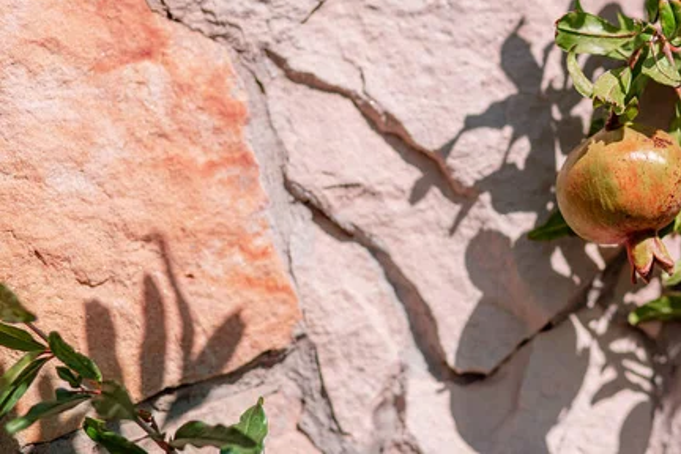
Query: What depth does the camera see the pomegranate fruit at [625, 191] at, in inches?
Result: 29.9 inches
